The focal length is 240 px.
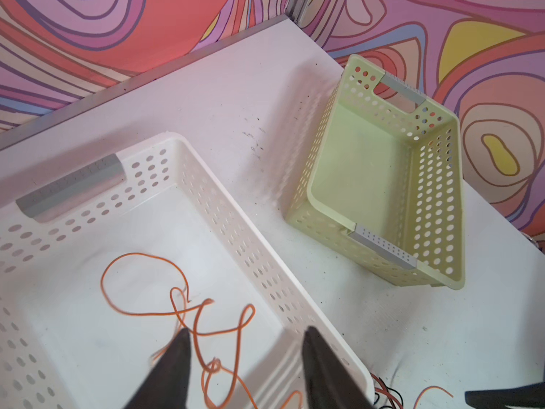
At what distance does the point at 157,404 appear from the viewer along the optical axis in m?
0.06

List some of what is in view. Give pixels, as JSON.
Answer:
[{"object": "separate orange cable", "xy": [213, 365]}]

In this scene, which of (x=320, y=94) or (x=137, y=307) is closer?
(x=137, y=307)

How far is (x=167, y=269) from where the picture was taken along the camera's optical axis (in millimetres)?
261

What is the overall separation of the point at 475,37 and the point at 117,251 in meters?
0.63

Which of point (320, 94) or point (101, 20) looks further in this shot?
point (320, 94)

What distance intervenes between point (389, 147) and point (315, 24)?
344 mm

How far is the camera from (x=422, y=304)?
0.37 metres

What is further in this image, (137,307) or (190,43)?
(190,43)

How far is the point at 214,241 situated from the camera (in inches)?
11.50

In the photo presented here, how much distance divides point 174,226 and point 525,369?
536 mm

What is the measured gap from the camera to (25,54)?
244mm

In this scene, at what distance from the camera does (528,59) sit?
16.98 inches

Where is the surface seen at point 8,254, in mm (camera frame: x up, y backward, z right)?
(-40, -184, -225)

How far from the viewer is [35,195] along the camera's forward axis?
0.17 meters

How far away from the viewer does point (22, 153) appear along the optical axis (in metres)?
0.26

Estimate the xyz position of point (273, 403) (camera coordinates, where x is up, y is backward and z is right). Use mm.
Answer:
(-193, -253, 0)

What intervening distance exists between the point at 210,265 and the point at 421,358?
0.979 ft
